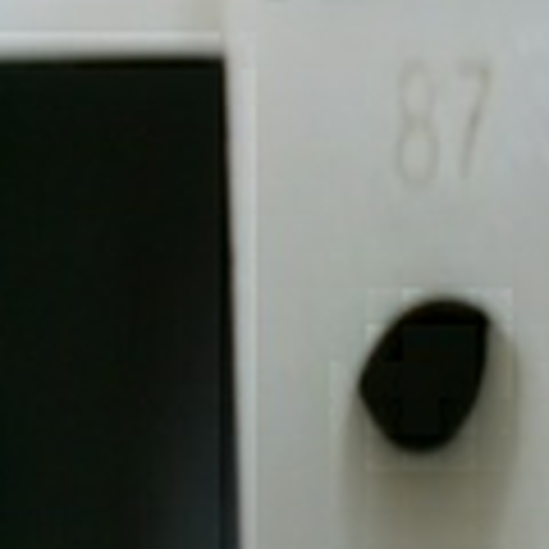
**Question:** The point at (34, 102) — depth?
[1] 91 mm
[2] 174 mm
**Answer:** [1] 91 mm

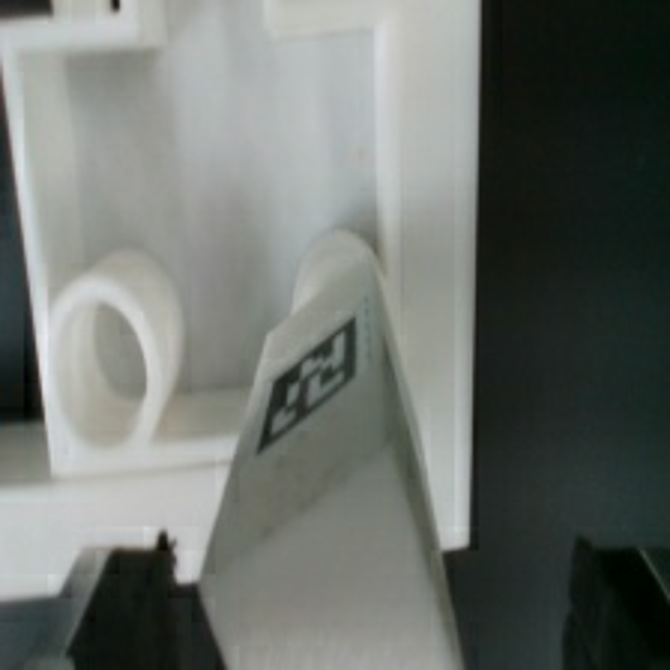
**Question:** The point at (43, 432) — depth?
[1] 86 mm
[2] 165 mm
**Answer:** [2] 165 mm

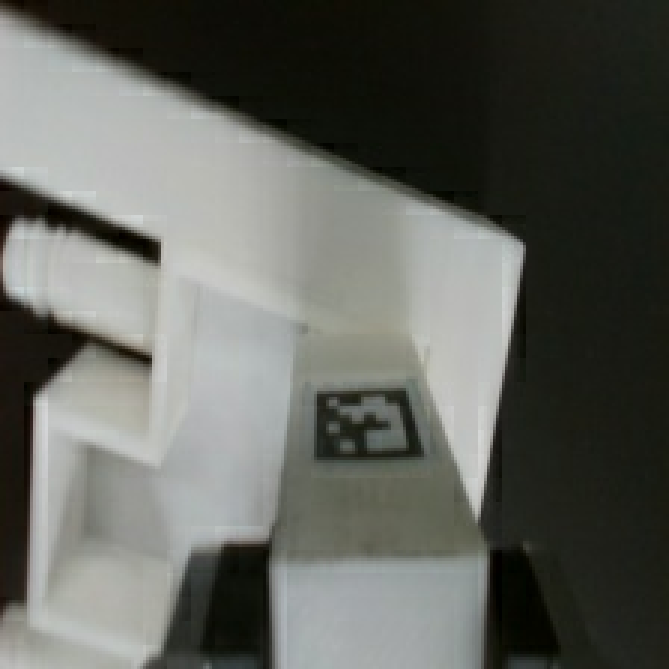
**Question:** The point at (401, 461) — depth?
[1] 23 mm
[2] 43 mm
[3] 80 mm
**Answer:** [3] 80 mm

